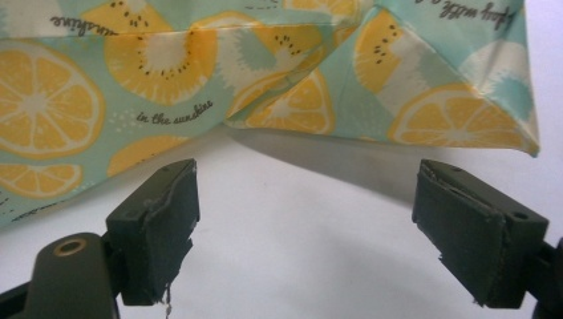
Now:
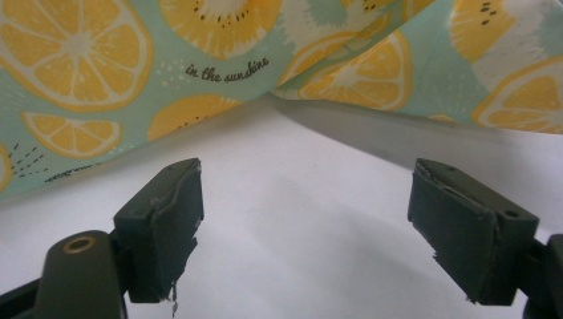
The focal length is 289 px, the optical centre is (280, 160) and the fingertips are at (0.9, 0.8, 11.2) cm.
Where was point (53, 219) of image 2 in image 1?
[22, 251]
